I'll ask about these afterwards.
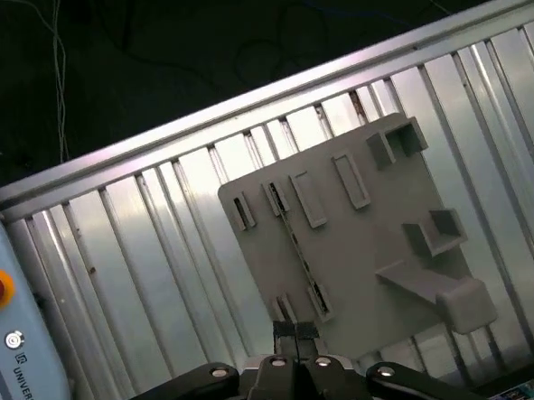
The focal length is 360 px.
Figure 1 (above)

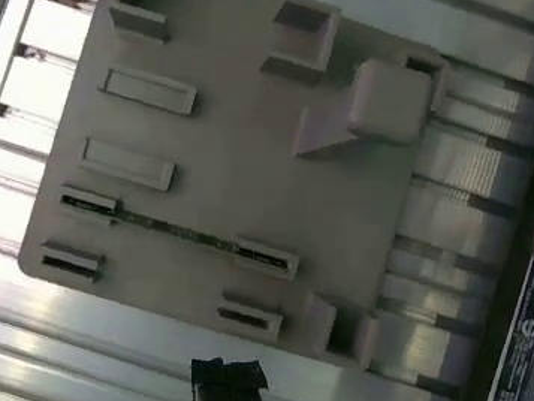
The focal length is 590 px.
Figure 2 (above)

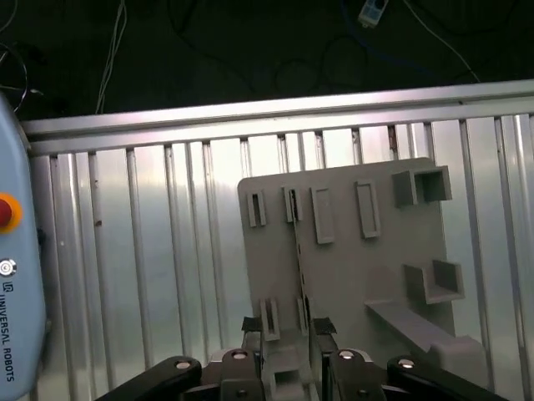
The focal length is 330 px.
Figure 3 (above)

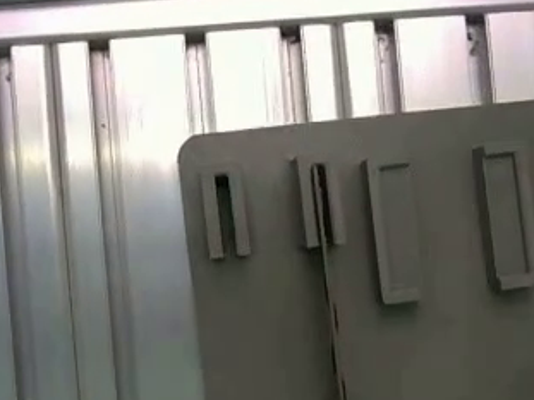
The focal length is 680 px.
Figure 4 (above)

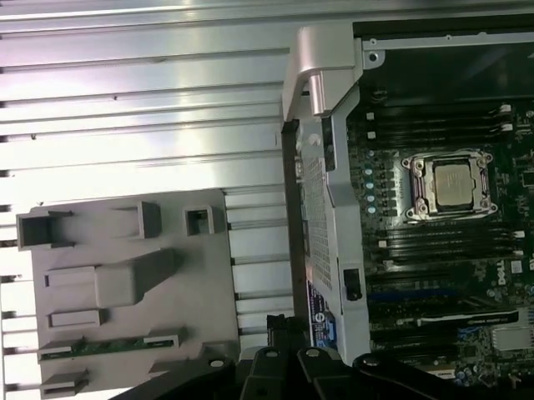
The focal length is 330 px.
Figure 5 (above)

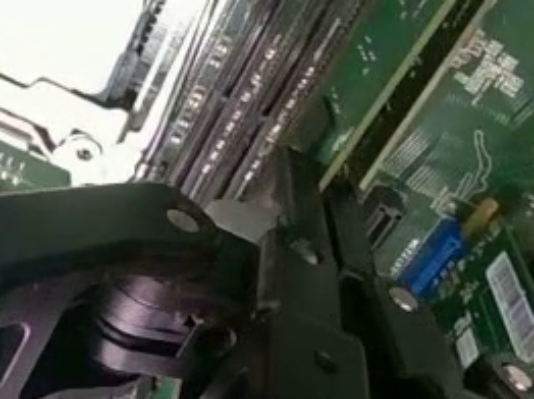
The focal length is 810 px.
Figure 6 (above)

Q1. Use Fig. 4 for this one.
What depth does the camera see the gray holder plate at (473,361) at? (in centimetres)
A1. 27.6

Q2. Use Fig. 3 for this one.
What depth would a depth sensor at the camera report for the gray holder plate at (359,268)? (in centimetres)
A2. 34.1

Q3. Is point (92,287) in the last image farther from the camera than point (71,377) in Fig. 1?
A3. No.

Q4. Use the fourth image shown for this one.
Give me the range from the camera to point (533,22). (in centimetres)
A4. 29.3

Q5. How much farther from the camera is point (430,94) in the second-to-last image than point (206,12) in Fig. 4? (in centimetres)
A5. 6.1

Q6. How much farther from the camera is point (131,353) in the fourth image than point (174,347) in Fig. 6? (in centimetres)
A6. 16.3

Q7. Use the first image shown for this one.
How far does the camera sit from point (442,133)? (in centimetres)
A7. 37.5

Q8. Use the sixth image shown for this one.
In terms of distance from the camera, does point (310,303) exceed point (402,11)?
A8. No.

